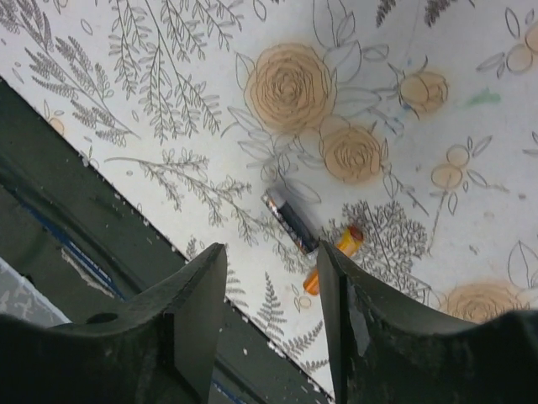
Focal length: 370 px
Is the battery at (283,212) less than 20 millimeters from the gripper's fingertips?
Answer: no
